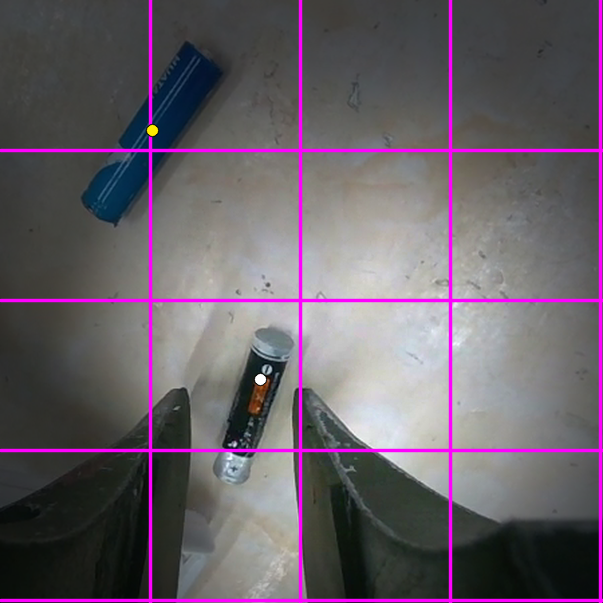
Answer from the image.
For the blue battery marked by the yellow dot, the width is 1.0 centimetres.
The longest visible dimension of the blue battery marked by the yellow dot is 4.2 centimetres.
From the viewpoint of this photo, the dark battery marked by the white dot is 14.0 centimetres away.
